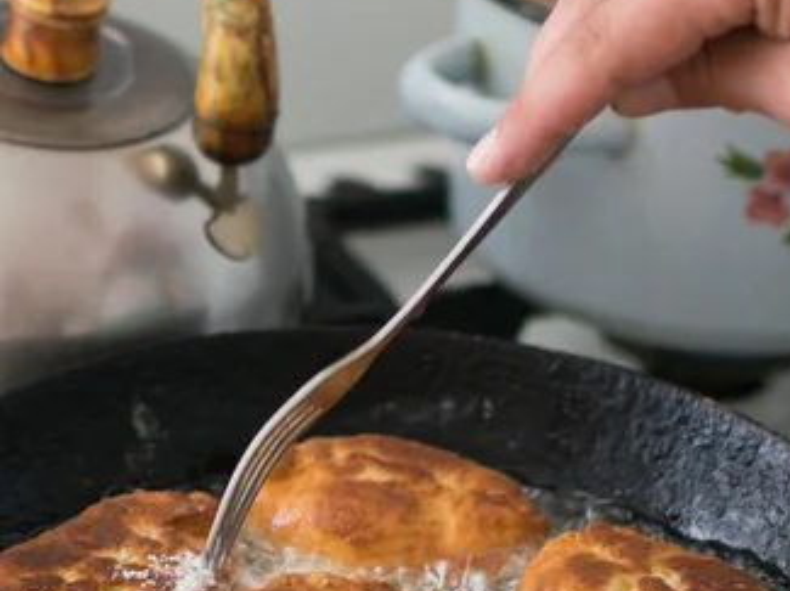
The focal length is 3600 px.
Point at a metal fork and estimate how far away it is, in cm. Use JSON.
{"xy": [341, 380], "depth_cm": 106.1}
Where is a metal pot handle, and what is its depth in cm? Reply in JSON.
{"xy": [475, 110], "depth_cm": 119.2}
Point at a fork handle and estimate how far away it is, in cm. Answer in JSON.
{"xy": [463, 251], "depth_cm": 102.8}
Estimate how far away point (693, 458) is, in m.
1.121
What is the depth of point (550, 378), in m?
1.147
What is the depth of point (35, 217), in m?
1.100
